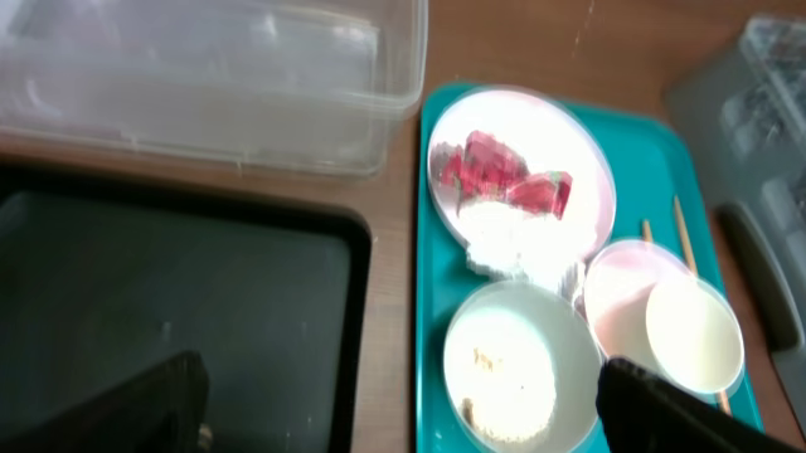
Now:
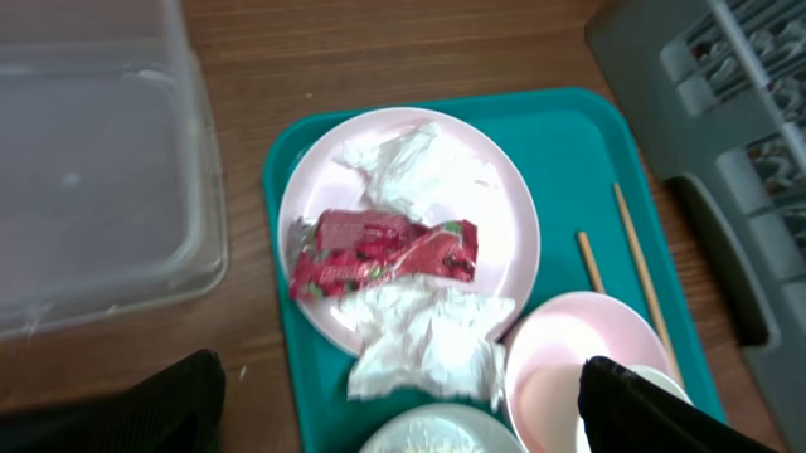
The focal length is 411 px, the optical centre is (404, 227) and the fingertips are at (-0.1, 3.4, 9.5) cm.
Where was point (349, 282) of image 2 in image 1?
[476, 188]
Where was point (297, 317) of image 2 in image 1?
[428, 208]
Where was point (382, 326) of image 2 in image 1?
[493, 226]
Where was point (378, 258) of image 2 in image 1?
[496, 182]
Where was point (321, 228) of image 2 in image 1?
[471, 139]
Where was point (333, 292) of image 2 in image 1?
[466, 188]
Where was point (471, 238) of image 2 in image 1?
[565, 191]
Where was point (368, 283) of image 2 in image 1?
[487, 195]
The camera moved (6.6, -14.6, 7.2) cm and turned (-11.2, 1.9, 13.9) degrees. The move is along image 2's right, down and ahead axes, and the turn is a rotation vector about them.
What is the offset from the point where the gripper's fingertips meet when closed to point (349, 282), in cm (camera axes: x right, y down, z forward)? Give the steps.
In image 1: (476, 188)
Lens distortion: small
Without the rotation = (476, 188) rotated by (11.2, -1.9, -13.9) degrees = (443, 90)
Disparity in y = 90 − 282 = -192 px
Pixels from centre = 90 − 227 = -137 px
Depth = (focal length × move down − pixels from centre × move ahead) / disparity = (411 × (-14.6) − (-137) × 7.2) / (-192) = (-6000.6 − (-986.4)) / (-192) = -5014.2 / (-192) = 26.1 cm
Right of the camera = (x − centre x) × depth / focal length = (349 − 404) × 26.1 / 411 = -3.5 cm
Down from the camera = (y − centre y) × depth / focal length = (282 − 227) × 26.1 / 411 = 3.5 cm
Offset = (right, down, depth) − fingertips = (-3.5, 3.5, 26.1) − (-0.1, 3.4, 9.5) = (-3.4, 0.1, 16.6) cm
Between the fingers? no
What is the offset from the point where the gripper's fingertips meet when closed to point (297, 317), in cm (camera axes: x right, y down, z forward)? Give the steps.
In image 1: (428, 208)
Lens distortion: small
Without the rotation = (428, 208) rotated by (11.2, -1.9, -13.9) degrees = (400, 123)
Disparity in y = 123 − 317 = -194 px
Pixels from centre = 123 − 227 = -104 px
Depth = (focal length × move down − pixels from centre × move ahead) / disparity = (411 × (-14.6) − (-104) × 7.2) / (-194) = (-6000.6 − (-748.8)) / (-194) = -5251.8 / (-194) = 27.1 cm
Right of the camera = (x − centre x) × depth / focal length = (297 − 404) × 27.1 / 411 = -7.1 cm
Down from the camera = (y − centre y) × depth / focal length = (317 − 227) × 27.1 / 411 = 5.9 cm
Offset = (right, down, depth) − fingertips = (-7.1, 5.9, 27.1) − (-0.1, 3.4, 9.5) = (-7.0, 2.5, 17.6) cm
Between the fingers? no
